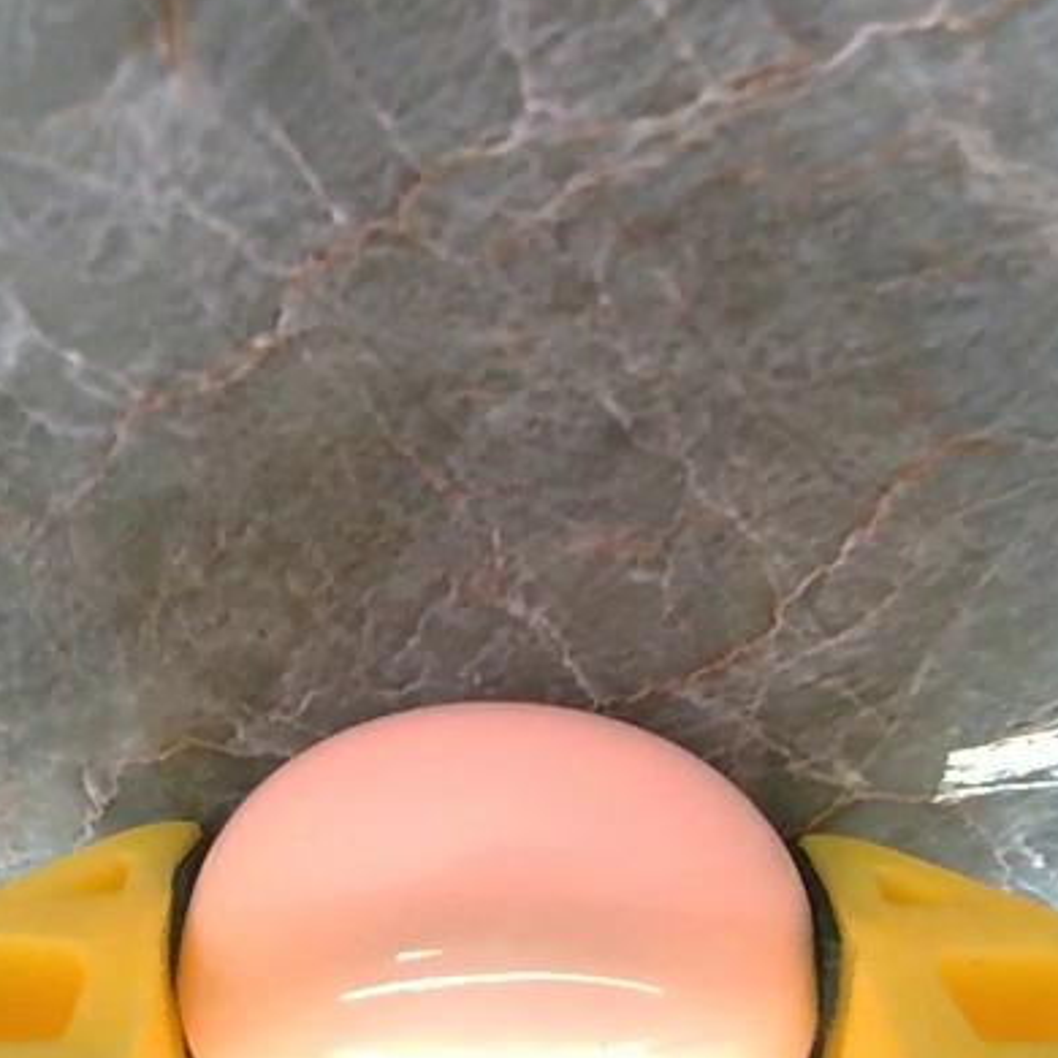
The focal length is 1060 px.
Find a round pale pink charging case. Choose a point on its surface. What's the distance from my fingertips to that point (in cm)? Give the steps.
Where the fingertips would meet: pixel (522, 889), depth ≈ 9.3 cm
Round pale pink charging case: pixel (486, 926), depth ≈ 7.4 cm
Ahead = object depth - fingertip depth = 7.4 - 9.3 = -1.9 cm
Right of the fingertips ≈ -0.3 cm
Down from the fingertips ≈ -0.5 cm
Distance = sqrt(ahead^2 + right^2 + down^2) = sqrt((-1.9)^2 + (-0.3)^2 + (-0.5)^2) = 2.0 cm
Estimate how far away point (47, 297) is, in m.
0.07
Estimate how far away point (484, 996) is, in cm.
7.4
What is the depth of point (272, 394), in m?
0.07
